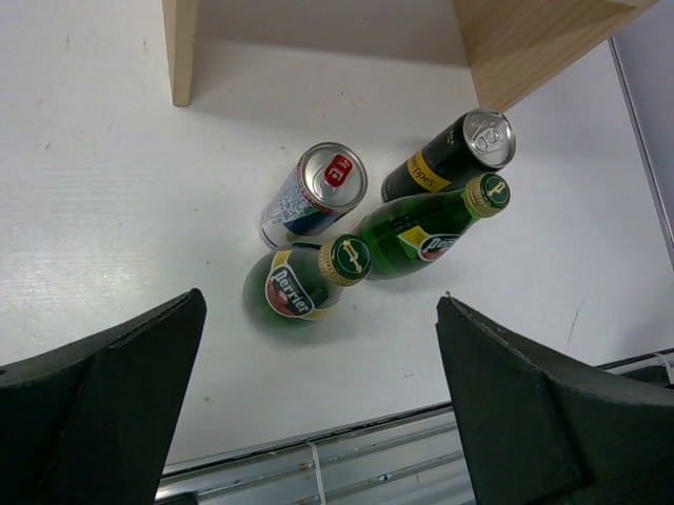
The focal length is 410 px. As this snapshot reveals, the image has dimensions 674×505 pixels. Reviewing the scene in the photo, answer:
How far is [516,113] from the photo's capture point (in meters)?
0.57

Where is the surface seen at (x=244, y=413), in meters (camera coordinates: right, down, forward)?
(-0.079, 0.139, 0.359)

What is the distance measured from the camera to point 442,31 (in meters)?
0.55

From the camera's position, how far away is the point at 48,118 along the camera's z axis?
13.83 inches

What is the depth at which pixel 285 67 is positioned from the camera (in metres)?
0.45

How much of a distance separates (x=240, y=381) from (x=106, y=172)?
21.9 cm

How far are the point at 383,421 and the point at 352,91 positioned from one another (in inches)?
14.22

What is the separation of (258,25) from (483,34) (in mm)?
285

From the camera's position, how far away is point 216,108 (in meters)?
0.41

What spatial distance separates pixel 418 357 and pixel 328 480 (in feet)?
0.49

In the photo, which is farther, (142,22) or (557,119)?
(557,119)

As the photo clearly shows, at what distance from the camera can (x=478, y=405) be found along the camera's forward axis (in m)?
0.11

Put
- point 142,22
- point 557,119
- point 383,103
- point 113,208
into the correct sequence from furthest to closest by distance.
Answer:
point 557,119, point 383,103, point 142,22, point 113,208

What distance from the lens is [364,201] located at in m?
0.45

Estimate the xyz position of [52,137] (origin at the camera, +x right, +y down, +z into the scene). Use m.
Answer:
(-0.243, -0.101, 0.349)

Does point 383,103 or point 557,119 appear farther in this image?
point 557,119

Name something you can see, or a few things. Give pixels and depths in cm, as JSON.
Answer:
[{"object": "blue-and-silver can", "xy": [316, 195], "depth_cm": 28.3}, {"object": "table", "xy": [105, 210], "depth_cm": 35.3}, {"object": "black can", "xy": [453, 158], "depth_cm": 34.1}]

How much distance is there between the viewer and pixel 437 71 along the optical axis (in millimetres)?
530
